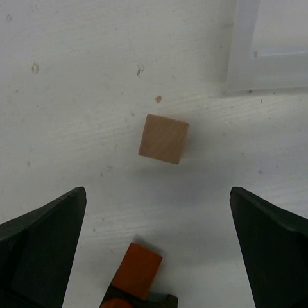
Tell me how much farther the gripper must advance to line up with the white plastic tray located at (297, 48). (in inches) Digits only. 2.3
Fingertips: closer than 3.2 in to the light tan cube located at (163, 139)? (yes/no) yes
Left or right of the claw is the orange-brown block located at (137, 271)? left
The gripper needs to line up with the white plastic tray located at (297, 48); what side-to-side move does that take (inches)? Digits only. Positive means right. 3.1
